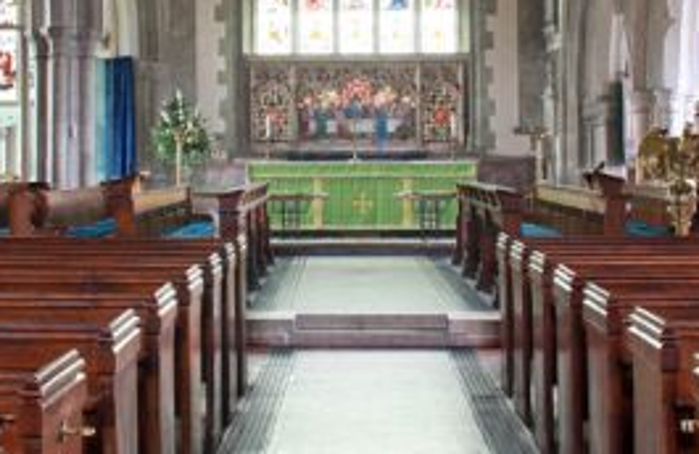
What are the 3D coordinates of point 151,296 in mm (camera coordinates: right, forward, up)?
(-498, 3507, -175)

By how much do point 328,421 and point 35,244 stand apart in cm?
131

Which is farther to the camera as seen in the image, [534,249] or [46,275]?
[534,249]

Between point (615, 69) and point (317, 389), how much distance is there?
9004mm

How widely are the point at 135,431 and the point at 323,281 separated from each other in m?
7.15

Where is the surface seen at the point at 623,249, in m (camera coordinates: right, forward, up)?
(0.95, 4.87, -0.07)

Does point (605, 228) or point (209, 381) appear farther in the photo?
point (605, 228)

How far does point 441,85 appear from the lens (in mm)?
17767

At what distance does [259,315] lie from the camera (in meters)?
7.67

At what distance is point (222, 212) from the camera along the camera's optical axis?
735cm

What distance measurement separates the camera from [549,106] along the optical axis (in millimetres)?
17291

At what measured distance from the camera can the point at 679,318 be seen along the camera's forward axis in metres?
3.09

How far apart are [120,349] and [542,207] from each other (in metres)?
8.37

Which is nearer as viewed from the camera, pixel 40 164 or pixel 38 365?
pixel 38 365

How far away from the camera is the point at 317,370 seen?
6.71m

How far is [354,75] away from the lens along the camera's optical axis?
17.6m

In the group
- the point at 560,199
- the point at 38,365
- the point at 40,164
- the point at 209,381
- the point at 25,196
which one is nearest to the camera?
the point at 38,365

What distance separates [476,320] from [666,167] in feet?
4.76

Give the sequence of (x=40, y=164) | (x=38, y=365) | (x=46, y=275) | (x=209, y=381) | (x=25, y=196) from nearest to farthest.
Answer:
(x=38, y=365), (x=46, y=275), (x=209, y=381), (x=25, y=196), (x=40, y=164)

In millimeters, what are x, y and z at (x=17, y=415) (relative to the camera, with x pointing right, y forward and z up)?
(-528, 2218, -299)

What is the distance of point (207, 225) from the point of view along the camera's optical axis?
1074 centimetres

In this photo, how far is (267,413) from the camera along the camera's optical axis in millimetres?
5621

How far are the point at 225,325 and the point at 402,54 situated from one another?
12794mm
